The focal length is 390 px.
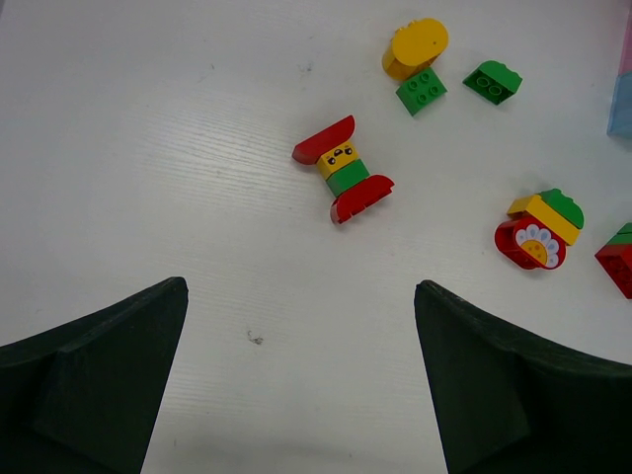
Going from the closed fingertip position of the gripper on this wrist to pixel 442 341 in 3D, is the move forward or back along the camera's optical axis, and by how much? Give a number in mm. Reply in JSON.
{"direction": "back", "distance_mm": 34}

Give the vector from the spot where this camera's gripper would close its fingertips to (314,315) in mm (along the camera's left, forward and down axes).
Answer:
(-8, 224, 53)

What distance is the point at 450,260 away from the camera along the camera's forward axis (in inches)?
15.71

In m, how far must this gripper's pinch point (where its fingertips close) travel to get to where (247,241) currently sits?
0.228

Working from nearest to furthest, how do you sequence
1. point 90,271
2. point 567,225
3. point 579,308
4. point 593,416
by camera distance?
point 593,416, point 90,271, point 567,225, point 579,308

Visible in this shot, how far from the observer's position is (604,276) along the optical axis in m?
0.425

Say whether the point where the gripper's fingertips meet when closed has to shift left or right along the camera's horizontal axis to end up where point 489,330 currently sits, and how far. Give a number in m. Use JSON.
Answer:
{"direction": "right", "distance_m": 0.048}

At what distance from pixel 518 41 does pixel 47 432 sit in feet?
1.727

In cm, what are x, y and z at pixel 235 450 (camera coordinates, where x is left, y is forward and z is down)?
(7.1, 35.3, 19.2)

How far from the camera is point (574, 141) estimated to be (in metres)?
0.432

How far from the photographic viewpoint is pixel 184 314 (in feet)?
0.485

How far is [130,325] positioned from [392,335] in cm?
31.5

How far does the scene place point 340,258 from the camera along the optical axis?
0.382m

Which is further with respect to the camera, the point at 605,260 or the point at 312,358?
the point at 605,260

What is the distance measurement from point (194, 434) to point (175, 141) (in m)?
0.273

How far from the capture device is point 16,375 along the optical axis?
6.5cm

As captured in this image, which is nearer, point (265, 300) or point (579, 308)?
point (265, 300)

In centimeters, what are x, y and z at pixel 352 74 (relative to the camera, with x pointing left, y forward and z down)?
(-4.1, 39.7, -17.4)

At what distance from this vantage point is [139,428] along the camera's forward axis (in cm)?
11.1

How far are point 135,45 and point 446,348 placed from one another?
1.300 ft

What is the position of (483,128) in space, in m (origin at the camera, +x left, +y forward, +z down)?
(-0.186, 0.416, -0.123)

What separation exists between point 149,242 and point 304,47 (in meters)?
0.247

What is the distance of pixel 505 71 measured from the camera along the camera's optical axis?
390mm

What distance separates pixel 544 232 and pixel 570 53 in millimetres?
225

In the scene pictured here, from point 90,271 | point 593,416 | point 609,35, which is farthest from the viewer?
point 609,35

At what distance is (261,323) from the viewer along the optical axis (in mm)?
366
